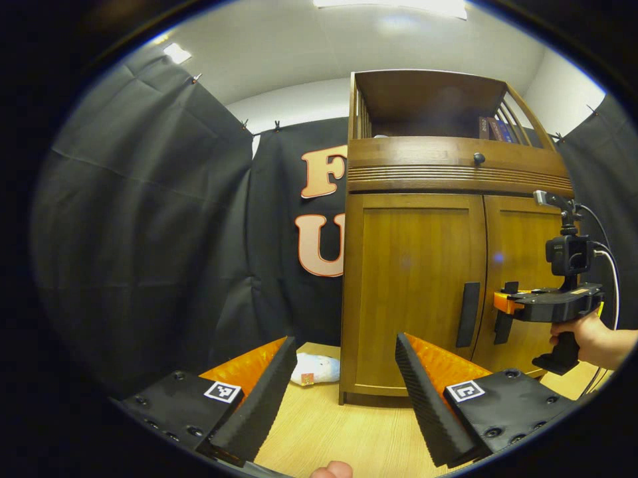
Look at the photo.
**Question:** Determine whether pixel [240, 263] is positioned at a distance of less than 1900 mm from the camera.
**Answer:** Yes

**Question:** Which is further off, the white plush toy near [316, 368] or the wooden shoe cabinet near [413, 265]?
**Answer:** The white plush toy

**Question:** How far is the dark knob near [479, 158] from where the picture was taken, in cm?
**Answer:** 31.2 cm

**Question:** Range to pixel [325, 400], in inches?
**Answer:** 17.2 in

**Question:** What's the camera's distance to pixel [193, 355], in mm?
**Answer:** 636 mm

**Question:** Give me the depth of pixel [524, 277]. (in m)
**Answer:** 0.266 m

